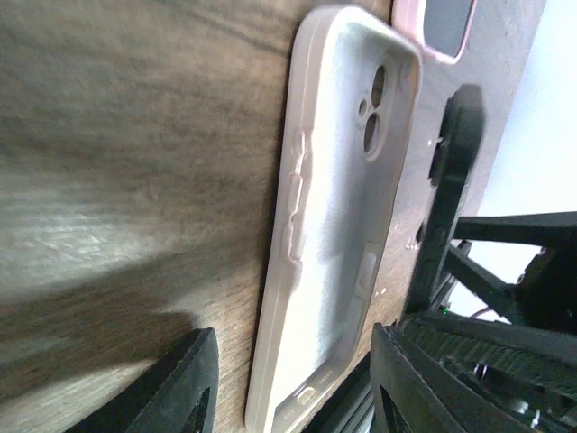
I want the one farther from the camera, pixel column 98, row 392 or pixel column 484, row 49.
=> Pixel column 484, row 49
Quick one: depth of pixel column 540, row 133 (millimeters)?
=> About 616 millimeters
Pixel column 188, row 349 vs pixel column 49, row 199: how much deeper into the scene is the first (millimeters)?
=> About 22 millimeters
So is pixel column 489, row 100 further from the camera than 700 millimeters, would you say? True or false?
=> False
